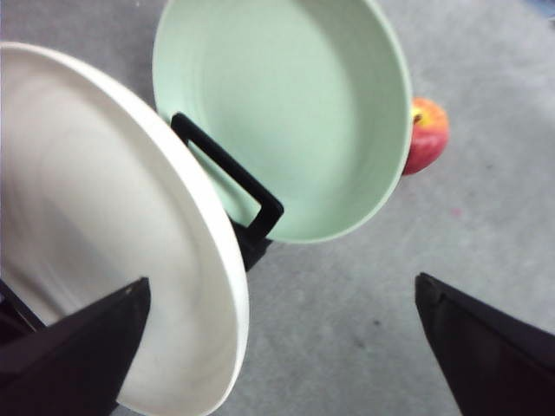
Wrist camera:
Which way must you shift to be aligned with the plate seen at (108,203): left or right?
left
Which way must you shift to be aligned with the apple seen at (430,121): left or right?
right
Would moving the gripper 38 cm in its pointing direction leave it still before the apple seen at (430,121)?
No.
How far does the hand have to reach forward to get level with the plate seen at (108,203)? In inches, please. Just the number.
3.4
